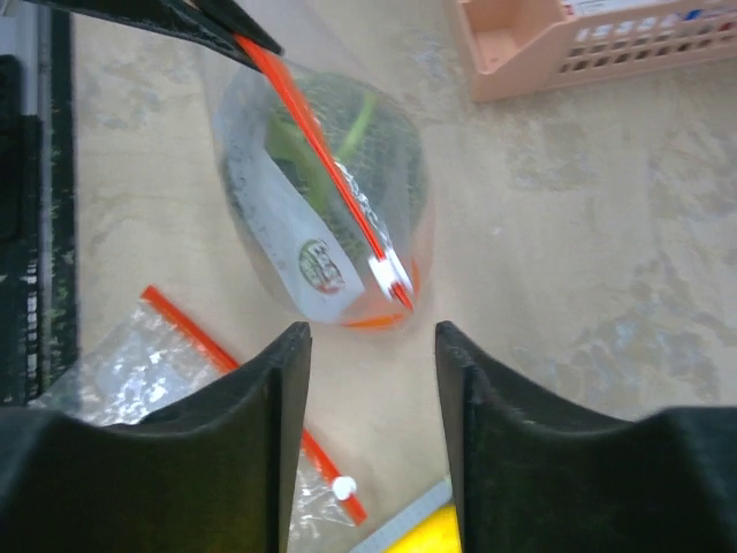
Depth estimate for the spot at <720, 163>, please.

42.6 centimeters

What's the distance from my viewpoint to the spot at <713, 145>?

43.0 centimeters

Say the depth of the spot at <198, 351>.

38.2 centimeters

